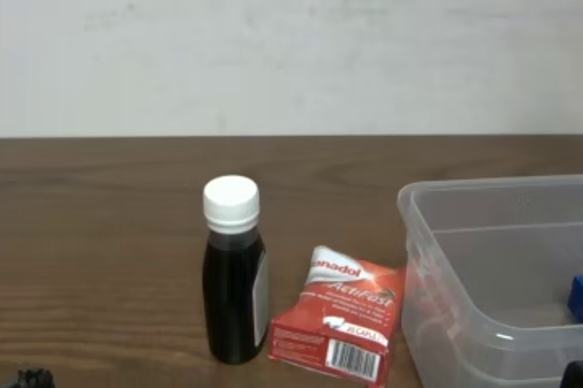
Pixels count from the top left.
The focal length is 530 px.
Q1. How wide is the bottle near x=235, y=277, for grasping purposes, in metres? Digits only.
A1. 0.036

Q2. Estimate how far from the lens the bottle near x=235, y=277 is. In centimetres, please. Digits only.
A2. 28.9

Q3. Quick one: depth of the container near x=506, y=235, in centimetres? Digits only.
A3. 31.2

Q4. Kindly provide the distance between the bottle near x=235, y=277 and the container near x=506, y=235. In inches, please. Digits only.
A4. 6.3

